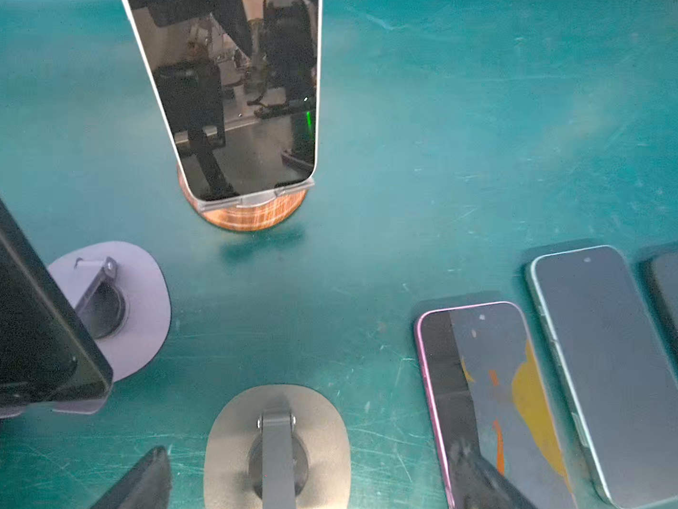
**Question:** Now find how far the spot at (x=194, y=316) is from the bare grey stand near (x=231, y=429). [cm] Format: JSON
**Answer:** {"value_cm": 6.7}

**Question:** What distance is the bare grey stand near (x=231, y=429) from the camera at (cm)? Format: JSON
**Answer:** {"value_cm": 17.5}

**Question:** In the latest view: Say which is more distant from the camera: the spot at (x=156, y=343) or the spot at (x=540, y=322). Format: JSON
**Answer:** {"value": "spot at (x=540, y=322)"}

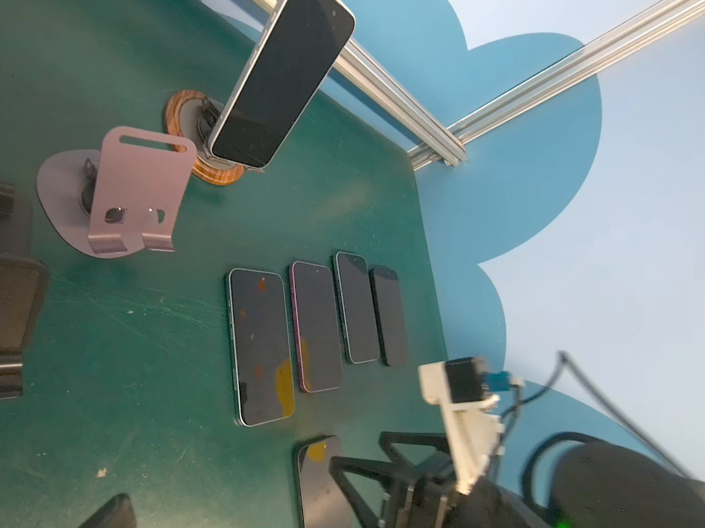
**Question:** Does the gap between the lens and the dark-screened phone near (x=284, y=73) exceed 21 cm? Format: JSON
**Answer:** {"value": true}

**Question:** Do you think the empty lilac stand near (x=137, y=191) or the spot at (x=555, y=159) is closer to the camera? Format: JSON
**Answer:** {"value": "empty lilac stand near (x=137, y=191)"}

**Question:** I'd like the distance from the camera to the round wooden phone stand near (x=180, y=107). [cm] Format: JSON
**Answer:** {"value_cm": 33.2}

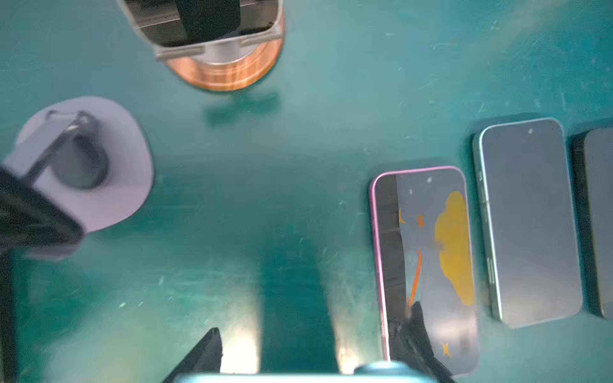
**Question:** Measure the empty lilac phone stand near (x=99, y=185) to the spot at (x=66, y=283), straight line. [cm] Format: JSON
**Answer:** {"value_cm": 6.5}

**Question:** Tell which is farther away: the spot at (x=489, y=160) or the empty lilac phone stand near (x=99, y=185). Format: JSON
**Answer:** {"value": "spot at (x=489, y=160)"}

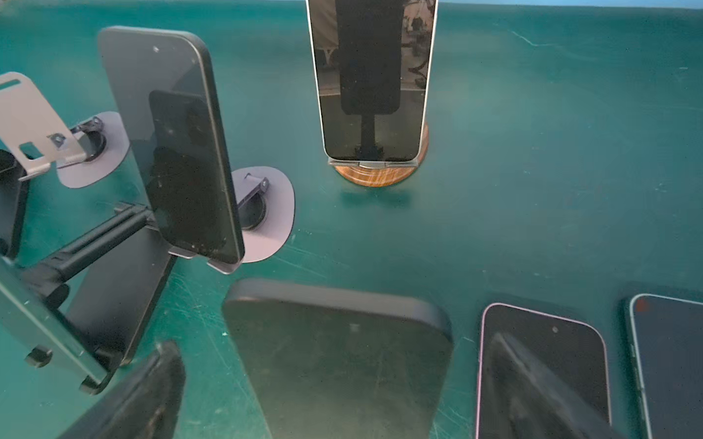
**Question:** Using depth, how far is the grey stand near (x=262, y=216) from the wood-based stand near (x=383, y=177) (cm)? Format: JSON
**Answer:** {"value_cm": 10.9}

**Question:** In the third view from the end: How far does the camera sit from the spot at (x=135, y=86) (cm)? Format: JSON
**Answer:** {"value_cm": 31.5}

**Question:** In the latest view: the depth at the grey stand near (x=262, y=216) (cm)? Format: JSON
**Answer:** {"value_cm": 28.5}

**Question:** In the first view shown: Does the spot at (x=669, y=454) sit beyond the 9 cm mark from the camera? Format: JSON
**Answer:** {"value": true}

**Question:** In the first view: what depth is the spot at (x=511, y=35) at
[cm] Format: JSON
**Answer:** {"value_cm": 32.3}

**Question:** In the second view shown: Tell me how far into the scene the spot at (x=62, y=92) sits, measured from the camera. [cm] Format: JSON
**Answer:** {"value_cm": 26.1}

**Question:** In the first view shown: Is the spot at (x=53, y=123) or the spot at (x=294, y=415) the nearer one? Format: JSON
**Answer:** {"value": "spot at (x=294, y=415)"}

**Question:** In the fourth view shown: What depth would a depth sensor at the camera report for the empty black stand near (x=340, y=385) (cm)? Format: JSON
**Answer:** {"value_cm": 13.0}

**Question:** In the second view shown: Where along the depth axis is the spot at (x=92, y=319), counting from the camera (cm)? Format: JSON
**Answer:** {"value_cm": 22.9}

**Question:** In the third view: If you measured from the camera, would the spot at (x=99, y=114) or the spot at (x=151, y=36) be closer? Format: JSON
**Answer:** {"value": "spot at (x=151, y=36)"}

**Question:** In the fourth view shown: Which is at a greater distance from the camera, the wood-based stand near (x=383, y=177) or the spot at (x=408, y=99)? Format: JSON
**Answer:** {"value": "wood-based stand near (x=383, y=177)"}

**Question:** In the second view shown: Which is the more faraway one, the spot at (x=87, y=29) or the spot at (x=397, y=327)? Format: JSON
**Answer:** {"value": "spot at (x=397, y=327)"}

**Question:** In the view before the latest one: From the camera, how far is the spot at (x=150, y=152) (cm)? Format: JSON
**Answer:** {"value_cm": 15.1}

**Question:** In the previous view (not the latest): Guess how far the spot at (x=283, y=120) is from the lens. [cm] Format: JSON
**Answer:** {"value_cm": 16.0}

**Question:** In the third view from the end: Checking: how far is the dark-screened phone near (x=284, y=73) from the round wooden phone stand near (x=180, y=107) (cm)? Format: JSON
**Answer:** {"value_cm": 12.4}

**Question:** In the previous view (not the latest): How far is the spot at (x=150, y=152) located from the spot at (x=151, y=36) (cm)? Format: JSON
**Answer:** {"value_cm": 8.1}

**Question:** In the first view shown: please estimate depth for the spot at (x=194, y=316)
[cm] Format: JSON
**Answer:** {"value_cm": 19.2}

